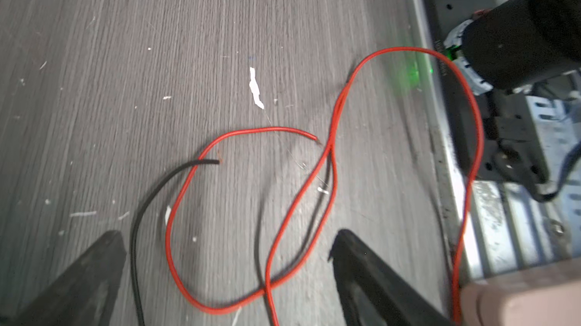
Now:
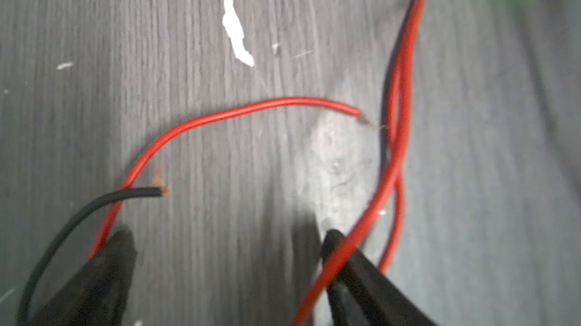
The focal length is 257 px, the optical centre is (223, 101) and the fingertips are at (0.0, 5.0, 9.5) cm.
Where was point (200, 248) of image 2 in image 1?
[230, 201]
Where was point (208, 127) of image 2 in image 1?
[239, 136]
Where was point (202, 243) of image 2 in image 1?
[231, 198]
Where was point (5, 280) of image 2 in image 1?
[125, 206]
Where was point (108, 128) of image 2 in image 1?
[187, 132]
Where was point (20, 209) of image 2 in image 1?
[137, 169]
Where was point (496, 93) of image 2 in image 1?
[387, 137]
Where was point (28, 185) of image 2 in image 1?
[143, 157]
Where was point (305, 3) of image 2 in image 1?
[291, 80]
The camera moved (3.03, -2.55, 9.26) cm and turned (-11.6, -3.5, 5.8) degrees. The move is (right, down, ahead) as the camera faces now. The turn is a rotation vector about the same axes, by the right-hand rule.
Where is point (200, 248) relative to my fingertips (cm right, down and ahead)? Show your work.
Same point in image 1: (230, 201)
Lens distortion: small
Corrected for the turn = (230, 201) rotated by (11.6, 3.5, -5.8) degrees = (252, 143)
Disparity in y = 143 − 248 = -105 px
Pixels from centre = 143 − 101 = 42 px
Depth = (focal length × move down − pixels from centre × move ahead) ÷ disparity = (257 × (-2.55) − 42 × 9.26) ÷ (-105) = (-655.35 − 388.92) ÷ (-105) = -1044.27 ÷ (-105) = 9.9 cm
Right of the camera ≈ -0.9 cm
Down from the camera ≈ 5.3 cm
From the fingertips = (right, down, depth) − fingertips = (-0.9, 5.3, 9.9) − (0.0, 5.0, 9.5) = (-0.9, 0.3, 0.4) cm
Would the fingertips close on that exact spot? yes
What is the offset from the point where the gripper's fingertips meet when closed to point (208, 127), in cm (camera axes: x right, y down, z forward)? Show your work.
Same point in image 1: (239, 136)
Lens distortion: small
Corrected for the turn = (239, 136) rotated by (11.6, 3.5, -5.8) degrees = (256, 81)
Disparity in x = 256 − 208 = 48 px
Pixels from centre = 256 − 223 = 33 px
Depth = (focal length × move right − pixels from centre × move ahead) ÷ disparity = (257 × 3.03 − 33 × 9.26) ÷ 48 = (778.71 − 305.58) ÷ 48 = 473.13 ÷ 48 = 9.9 cm
Right of the camera = (x − centre x) × depth ÷ focal length = (208 − 223) × 9.9 ÷ 257 = -0.6 cm
Down from the camera = (y − centre y) × depth ÷ focal length = (127 − 101) × 9.9 ÷ 257 = 1.0 cm
From the fingertips = (right, down, depth) − fingertips = (-0.6, 1.0, 9.9) − (0.0, 5.0, 9.5) = (-0.6, -4.0, 0.4) cm
Would the fingertips close on that exact spot? no
